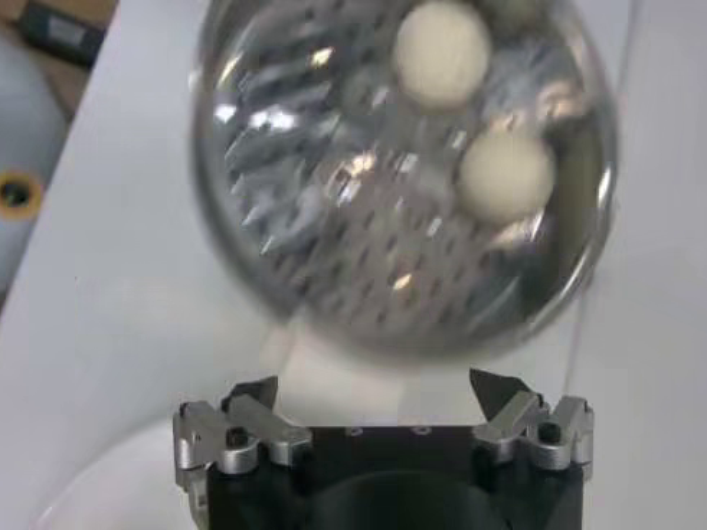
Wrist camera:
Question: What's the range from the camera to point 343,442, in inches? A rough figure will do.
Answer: ~6 in

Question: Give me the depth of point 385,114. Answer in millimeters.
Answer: ~364 mm

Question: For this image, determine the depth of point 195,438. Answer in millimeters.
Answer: ~159 mm

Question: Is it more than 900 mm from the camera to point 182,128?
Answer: No

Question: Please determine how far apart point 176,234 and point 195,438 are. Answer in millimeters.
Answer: ~327 mm

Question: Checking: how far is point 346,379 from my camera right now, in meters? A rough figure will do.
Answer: ~0.29 m

